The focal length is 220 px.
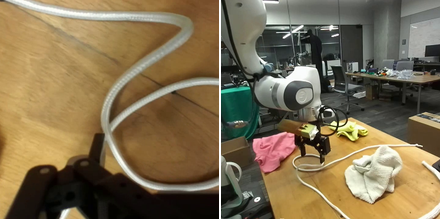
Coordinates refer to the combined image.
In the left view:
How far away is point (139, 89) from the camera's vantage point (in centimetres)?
17.9

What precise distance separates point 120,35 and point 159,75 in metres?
0.044

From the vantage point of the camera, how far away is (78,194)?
115 millimetres

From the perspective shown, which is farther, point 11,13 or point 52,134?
point 52,134

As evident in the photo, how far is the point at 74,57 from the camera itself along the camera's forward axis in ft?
0.573

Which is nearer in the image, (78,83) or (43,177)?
(43,177)

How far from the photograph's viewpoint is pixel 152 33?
0.167m

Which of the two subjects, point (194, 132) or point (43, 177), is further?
point (194, 132)

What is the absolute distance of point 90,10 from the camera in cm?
16.5

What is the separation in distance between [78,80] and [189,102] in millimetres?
92

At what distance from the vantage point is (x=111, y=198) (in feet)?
0.284

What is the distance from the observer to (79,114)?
0.614 feet

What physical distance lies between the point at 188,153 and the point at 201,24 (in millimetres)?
106

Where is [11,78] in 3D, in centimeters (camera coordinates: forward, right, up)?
(18.2, -7.7, 2.5)

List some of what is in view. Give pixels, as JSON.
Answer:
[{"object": "white rope", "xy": [201, 81]}]

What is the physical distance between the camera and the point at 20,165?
0.202m

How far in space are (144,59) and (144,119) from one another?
4.9 cm

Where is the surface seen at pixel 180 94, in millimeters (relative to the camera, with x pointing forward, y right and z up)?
(178, 58, 12)
